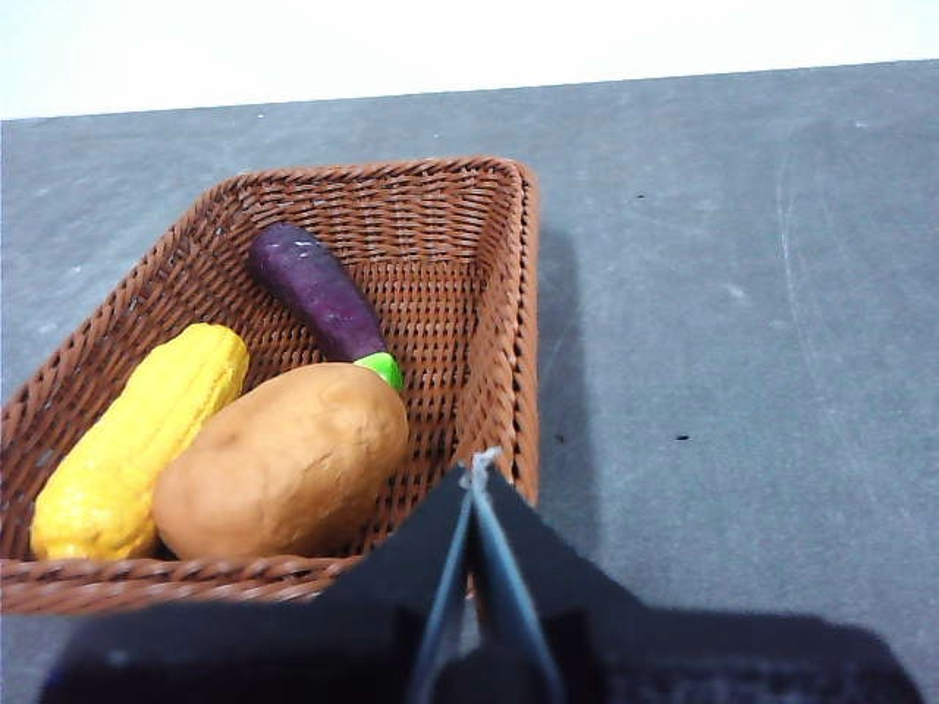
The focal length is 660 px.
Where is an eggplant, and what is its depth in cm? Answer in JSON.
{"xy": [317, 294], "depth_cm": 31.2}
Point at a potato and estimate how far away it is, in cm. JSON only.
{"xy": [280, 462], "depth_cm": 20.6}
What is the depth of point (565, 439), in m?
0.293
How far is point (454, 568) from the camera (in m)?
0.094
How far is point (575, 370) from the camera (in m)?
0.330
